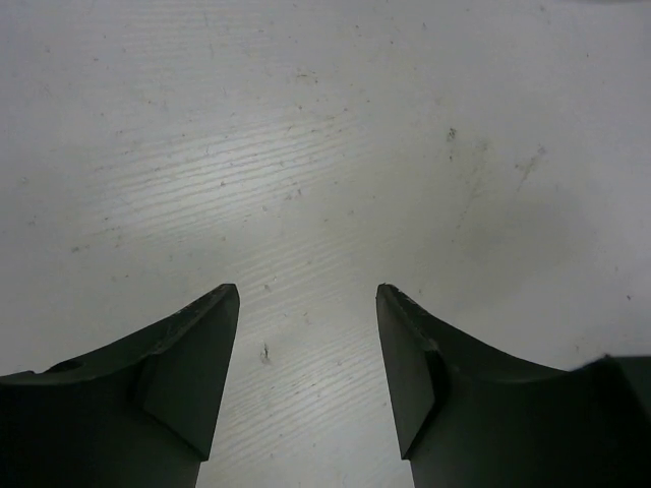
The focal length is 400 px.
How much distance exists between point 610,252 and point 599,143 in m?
0.101

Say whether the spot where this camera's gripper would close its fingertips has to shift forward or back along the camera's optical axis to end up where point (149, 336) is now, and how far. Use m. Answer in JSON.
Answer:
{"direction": "back", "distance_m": 0.056}

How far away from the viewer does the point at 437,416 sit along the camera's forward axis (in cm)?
7.6

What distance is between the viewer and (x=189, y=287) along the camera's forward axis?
0.199 metres

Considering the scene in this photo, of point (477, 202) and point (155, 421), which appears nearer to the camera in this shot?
point (155, 421)

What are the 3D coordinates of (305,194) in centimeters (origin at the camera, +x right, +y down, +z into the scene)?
(-0.7, -3.2, 23.0)

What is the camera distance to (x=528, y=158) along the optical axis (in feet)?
1.042

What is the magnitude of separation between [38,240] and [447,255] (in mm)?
235

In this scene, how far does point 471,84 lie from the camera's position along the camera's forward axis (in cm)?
29.6

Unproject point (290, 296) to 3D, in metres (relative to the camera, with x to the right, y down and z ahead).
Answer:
(-0.015, 0.026, 0.222)

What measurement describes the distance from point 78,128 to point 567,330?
14.41 inches

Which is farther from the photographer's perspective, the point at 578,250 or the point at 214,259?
the point at 578,250

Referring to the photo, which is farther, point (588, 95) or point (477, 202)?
point (588, 95)

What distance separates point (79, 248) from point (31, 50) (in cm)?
9.2

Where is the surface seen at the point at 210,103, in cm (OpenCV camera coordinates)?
(-5.7, -7.8, 21.1)

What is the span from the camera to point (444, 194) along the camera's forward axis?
0.905ft

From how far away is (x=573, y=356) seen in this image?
0.322 m

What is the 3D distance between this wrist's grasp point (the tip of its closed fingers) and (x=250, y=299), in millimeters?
70

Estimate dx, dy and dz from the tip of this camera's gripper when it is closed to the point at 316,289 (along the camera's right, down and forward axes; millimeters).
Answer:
(4, 6, 79)

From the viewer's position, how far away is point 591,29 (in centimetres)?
37.1

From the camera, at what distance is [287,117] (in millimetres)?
229

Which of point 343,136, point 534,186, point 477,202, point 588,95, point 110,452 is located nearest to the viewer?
point 110,452

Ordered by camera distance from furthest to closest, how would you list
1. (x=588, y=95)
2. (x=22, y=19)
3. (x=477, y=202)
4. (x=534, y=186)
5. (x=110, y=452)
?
1. (x=588, y=95)
2. (x=534, y=186)
3. (x=477, y=202)
4. (x=22, y=19)
5. (x=110, y=452)

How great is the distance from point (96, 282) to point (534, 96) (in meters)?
0.349

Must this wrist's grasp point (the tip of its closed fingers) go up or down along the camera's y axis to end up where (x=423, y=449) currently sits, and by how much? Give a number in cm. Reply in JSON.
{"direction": "down", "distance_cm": 2.8}

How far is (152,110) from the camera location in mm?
198

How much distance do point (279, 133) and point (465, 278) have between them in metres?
0.161
